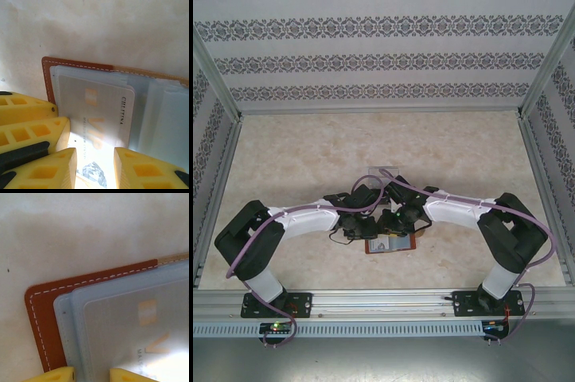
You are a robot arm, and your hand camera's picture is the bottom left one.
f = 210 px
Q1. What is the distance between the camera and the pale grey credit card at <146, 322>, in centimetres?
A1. 9.4 cm

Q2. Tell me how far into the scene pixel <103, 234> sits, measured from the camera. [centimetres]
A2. 8.4 cm

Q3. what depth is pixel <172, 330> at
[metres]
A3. 0.100 m

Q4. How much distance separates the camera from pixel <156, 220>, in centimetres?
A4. 9.0 cm

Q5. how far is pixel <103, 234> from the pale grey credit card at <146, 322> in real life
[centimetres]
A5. 4.3 cm

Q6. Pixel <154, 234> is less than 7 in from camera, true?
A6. yes

